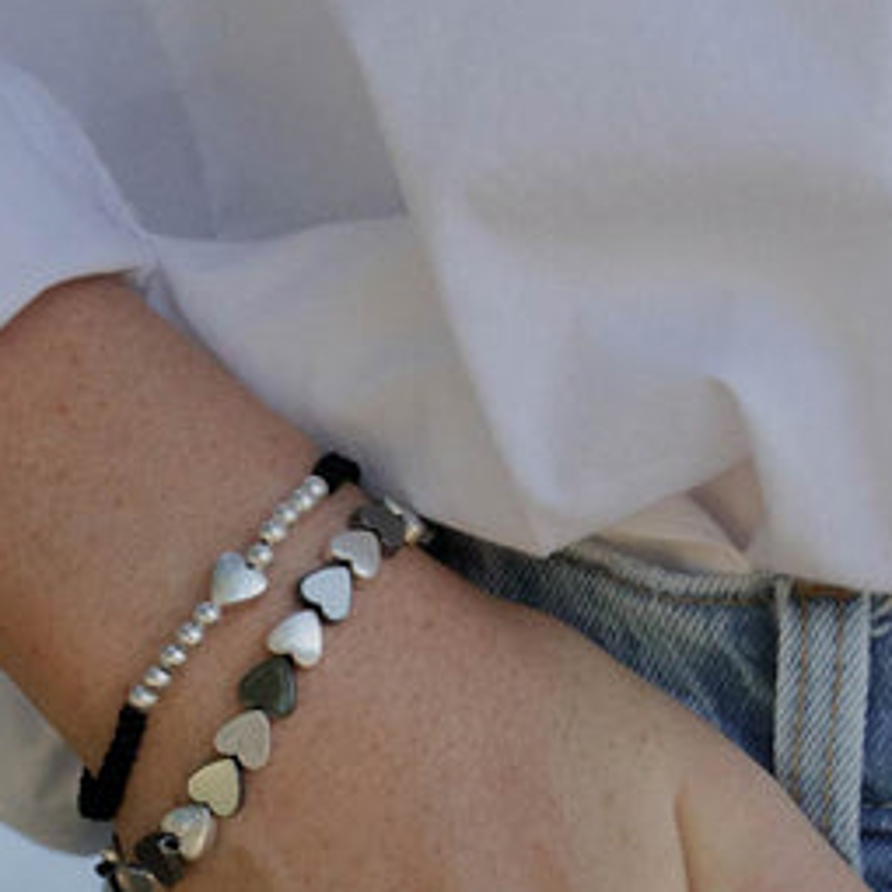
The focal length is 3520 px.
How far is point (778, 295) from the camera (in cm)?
58.1
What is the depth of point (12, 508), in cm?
59.3
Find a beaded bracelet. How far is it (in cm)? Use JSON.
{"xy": [257, 715], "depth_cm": 57.8}
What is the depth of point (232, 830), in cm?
58.0
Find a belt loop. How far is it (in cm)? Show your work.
Location: (823, 704)
Opposite edges: (816, 582), (855, 865)
Size in the image = √((855 - 816)² + (865 - 582)²) = 286 px
Physical size ≈ 4.8 cm
Depth = focal length × physical size / size in the image = 3520 × 4.8 / 286 = 59.1 cm
